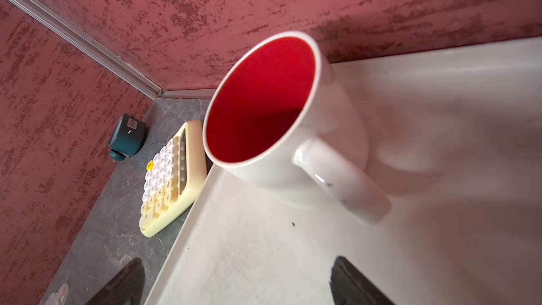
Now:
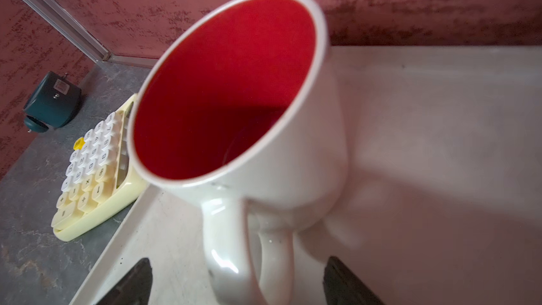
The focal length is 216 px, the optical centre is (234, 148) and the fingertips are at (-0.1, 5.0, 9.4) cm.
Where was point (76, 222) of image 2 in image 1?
[155, 222]
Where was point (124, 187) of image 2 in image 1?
[185, 193]
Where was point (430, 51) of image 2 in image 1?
[402, 59]
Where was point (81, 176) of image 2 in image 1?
[155, 189]
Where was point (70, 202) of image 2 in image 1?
[149, 208]
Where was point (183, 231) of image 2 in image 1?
[228, 221]
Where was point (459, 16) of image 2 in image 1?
[416, 30]
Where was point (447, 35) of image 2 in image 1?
[414, 44]
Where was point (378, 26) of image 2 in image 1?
[360, 45]
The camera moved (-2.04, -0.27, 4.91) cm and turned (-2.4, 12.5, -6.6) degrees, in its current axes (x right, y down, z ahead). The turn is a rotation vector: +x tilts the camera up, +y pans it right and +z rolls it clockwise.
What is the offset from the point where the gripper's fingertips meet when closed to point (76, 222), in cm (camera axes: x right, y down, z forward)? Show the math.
Match in image 1: (155, 222)
Lens distortion: small, but non-square pixels can throw off triangulation
Depth by eye ≈ 19.9 cm
Right of the camera ≈ -14.6 cm
Down from the camera ≈ 6.4 cm
Offset = (right, down, depth) − fingertips = (-14.6, 6.4, 19.9) − (-0.1, 5.0, 9.4) = (-14.5, 1.4, 10.5) cm
Between the fingers? no
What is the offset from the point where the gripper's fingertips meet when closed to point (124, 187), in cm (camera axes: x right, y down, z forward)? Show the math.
Match in image 1: (185, 193)
Lens distortion: small
With the camera's turn undone = (185, 193) rotated by (2.4, -12.5, 6.6) degrees = (128, 178)
Shift in y = 178 − 187 = -9 px, too small to triangulate
Depth by eye ≈ 18.2 cm
Right of the camera ≈ -9.3 cm
Down from the camera ≈ 3.1 cm
Offset = (right, down, depth) − fingertips = (-9.3, 3.1, 18.2) − (-0.1, 5.0, 9.4) = (-9.2, -1.9, 8.8) cm
Between the fingers? no
